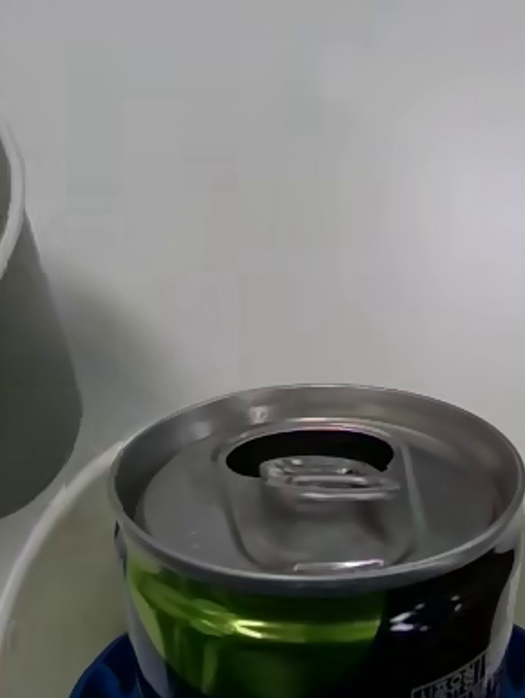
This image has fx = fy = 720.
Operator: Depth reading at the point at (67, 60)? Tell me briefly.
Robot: Seen from the camera, the point at (67, 60) lies at a depth of 69.7cm.
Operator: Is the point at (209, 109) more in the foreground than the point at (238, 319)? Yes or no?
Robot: no
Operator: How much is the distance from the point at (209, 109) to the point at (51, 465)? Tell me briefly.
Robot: The Euclidean distance from the point at (209, 109) to the point at (51, 465) measures 36.6cm.
